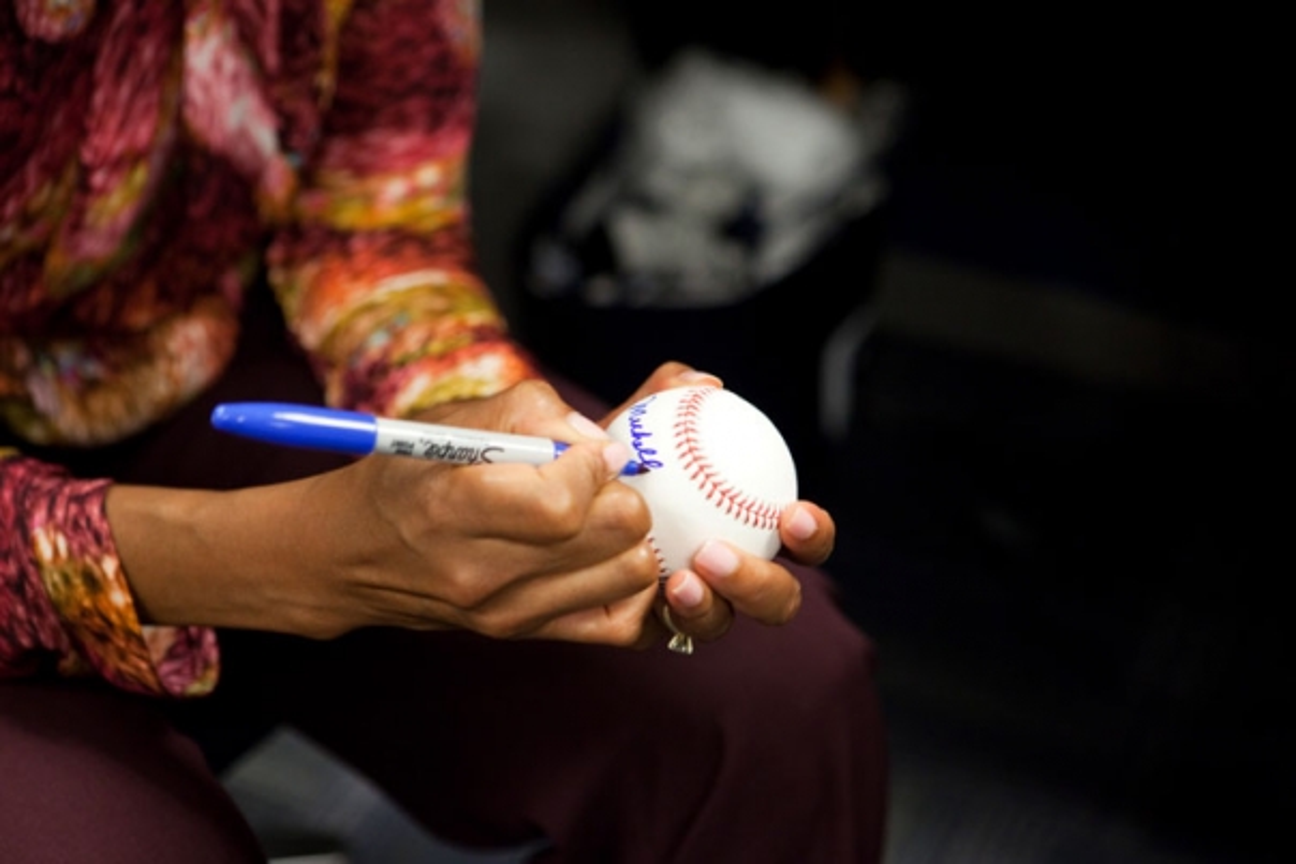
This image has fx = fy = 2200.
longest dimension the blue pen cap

Approximately 55 mm

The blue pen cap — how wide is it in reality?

Approximately 14 mm

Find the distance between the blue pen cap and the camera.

Approximately 737 mm

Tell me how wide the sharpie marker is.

Approximately 10 mm

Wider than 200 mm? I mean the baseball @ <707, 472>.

Nope

